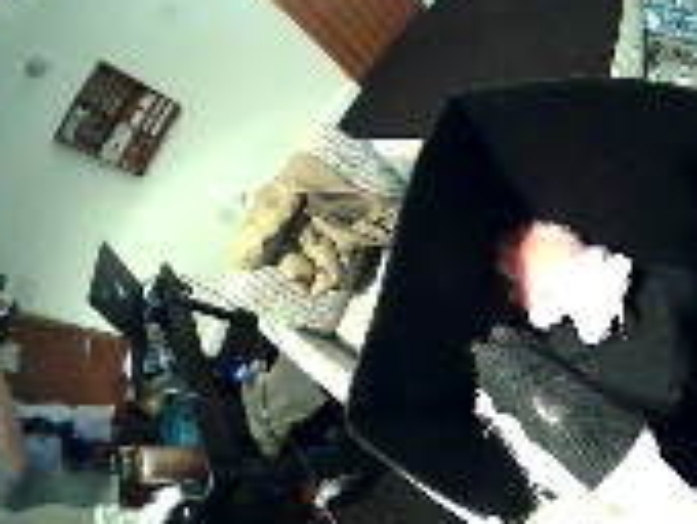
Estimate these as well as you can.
The spot at (489, 198) or the spot at (252, 137), which one's closer?
=> Comparing how far the spot at (252, 137) and the spot at (489, 198) are from the camera, the nearer is the spot at (489, 198).
Estimate the distance between the camera and the spot at (567, 309).
=> The scene depth at the spot at (567, 309) is 11.4 inches.
Tell me the distance from the camera to the spot at (330, 92).
=> In this image, the depth of the spot at (330, 92) is roughly 101.4 inches.
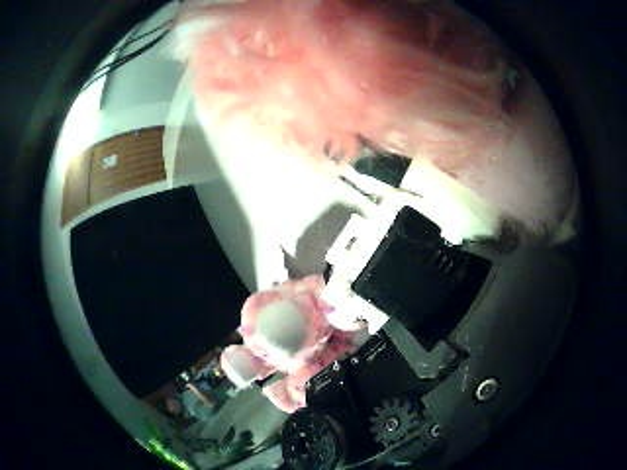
The spot at (222, 286) or the spot at (226, 173), which one's closer?
=> Comparing how far the spot at (226, 173) and the spot at (222, 286) are from the camera, the nearer is the spot at (226, 173).
Estimate the distance between the camera and the spot at (236, 235).
=> The scene depth at the spot at (236, 235) is 7.5 inches.
Tell me the distance from the camera to the spot at (202, 204).
=> In this image, the depth of the spot at (202, 204) is roughly 8.9 inches.
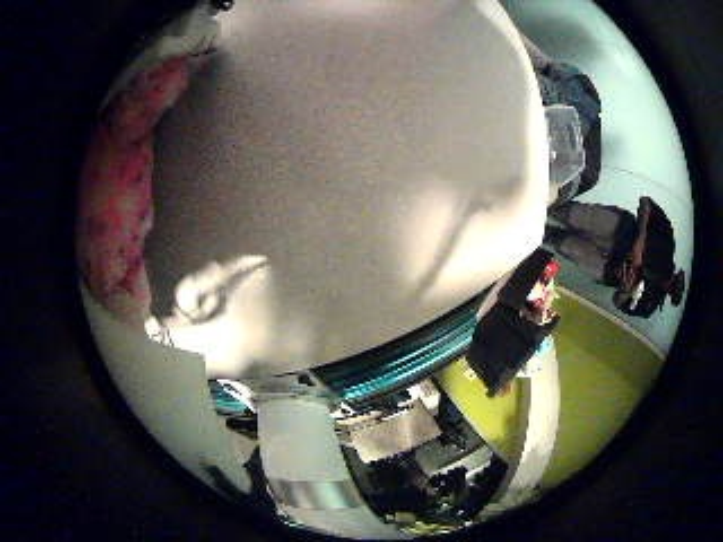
The spot at (511, 143) or the spot at (360, 222), which one's closer?
=> Comparing how far the spot at (360, 222) and the spot at (511, 143) are from the camera, the nearer is the spot at (360, 222).
Estimate the distance between the camera and the spot at (412, 301).
=> The scene depth at the spot at (412, 301) is 4.2 inches.
Tell me the distance from the camera to the spot at (511, 211).
=> In this image, the depth of the spot at (511, 211) is roughly 4.9 inches.
